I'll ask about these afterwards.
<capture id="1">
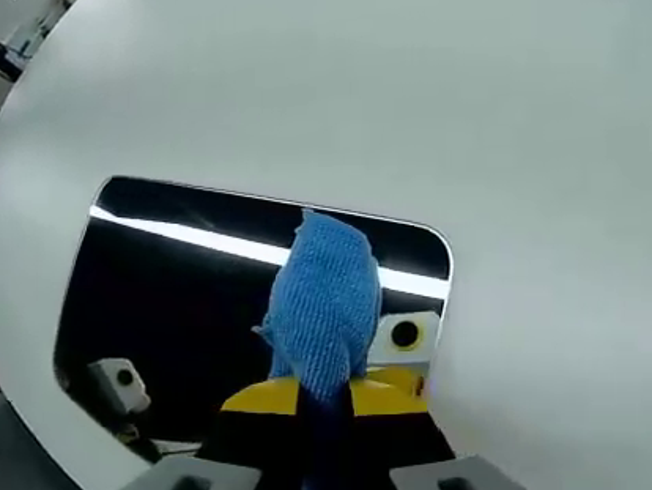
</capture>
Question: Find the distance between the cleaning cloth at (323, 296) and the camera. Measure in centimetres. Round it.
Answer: ~11 centimeters

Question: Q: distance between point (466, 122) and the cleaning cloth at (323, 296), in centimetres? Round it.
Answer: ~12 centimeters

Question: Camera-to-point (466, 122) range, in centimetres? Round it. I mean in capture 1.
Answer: ~15 centimeters

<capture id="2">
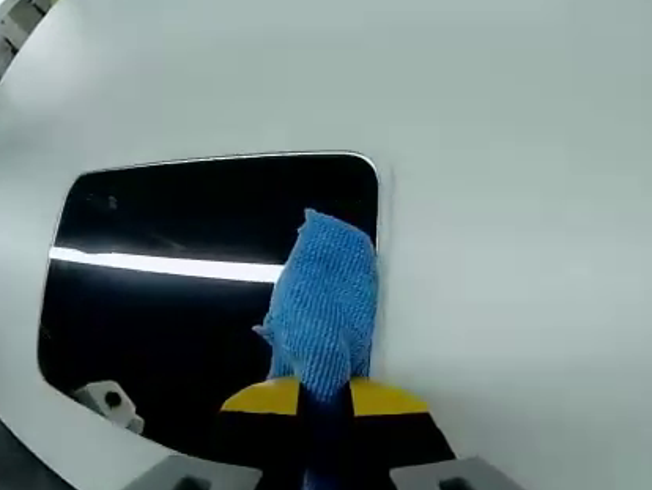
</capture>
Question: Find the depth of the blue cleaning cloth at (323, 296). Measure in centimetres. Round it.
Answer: ~11 centimeters

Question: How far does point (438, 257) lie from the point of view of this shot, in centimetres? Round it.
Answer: ~14 centimeters

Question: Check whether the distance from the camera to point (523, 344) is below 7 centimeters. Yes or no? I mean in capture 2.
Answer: no

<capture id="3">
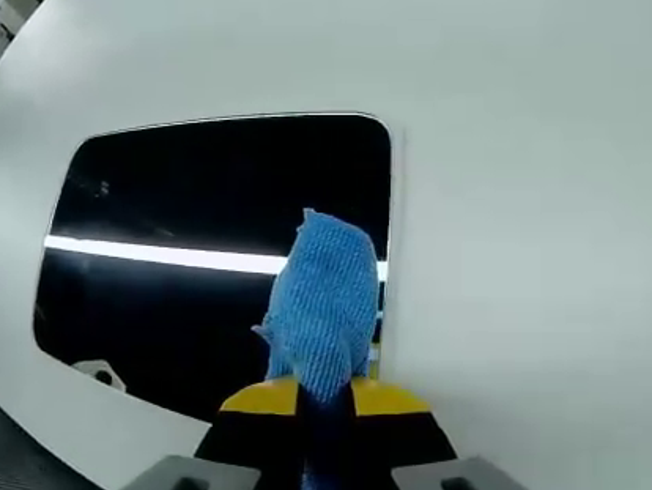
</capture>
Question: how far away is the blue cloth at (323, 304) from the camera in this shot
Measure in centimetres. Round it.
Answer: ~11 centimeters

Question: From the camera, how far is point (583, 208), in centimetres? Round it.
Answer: ~13 centimeters

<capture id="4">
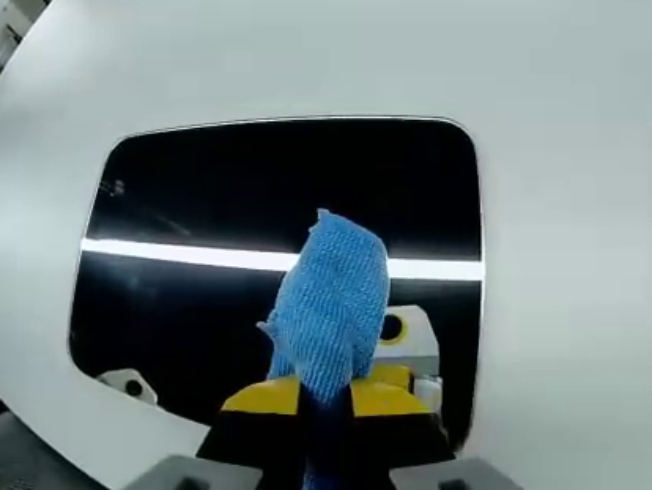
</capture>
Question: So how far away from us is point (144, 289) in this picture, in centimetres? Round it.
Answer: ~16 centimeters

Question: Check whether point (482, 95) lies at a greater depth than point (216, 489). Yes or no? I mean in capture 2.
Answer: yes

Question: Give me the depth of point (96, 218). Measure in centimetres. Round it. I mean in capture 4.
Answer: ~18 centimeters

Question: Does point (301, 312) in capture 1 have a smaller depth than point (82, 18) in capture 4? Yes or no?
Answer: yes

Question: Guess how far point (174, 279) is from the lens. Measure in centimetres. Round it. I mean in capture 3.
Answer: ~15 centimeters

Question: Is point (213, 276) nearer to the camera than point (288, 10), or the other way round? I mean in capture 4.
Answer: point (213, 276)

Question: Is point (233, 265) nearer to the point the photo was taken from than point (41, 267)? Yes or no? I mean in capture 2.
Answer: yes

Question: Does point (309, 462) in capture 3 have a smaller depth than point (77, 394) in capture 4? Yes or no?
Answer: yes

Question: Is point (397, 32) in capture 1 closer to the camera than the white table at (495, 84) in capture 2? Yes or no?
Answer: no

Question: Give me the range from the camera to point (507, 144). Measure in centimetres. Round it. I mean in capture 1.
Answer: ~15 centimeters

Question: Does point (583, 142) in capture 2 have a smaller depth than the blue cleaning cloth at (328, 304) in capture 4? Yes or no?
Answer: no

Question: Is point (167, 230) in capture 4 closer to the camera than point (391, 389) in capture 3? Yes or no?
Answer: no

